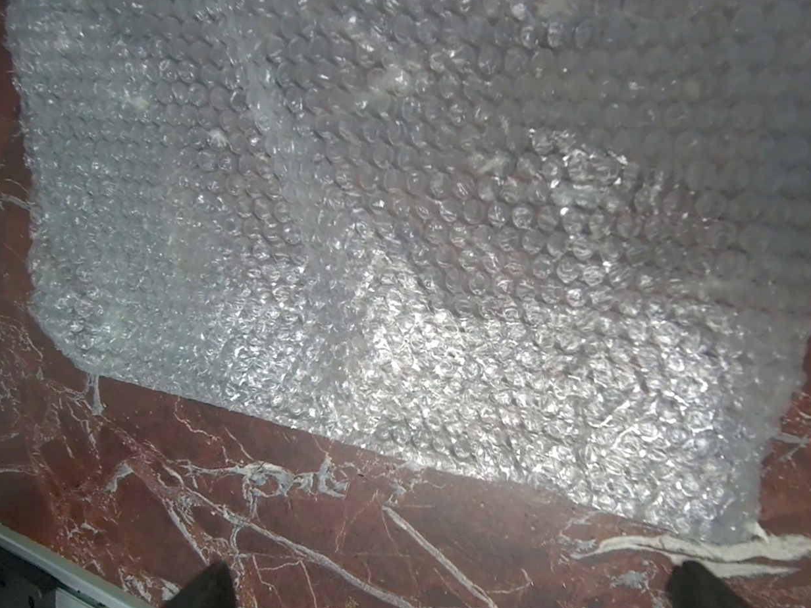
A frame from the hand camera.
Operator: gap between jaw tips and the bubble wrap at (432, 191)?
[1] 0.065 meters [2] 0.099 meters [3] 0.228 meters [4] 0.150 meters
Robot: [4] 0.150 meters
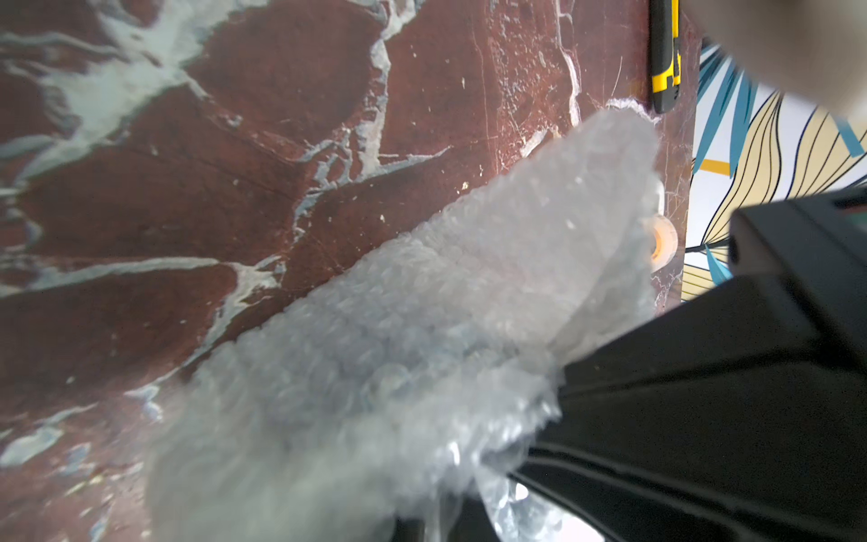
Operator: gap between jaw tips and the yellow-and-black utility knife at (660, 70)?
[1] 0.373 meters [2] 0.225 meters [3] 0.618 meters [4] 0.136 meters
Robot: [1] 0.373 meters
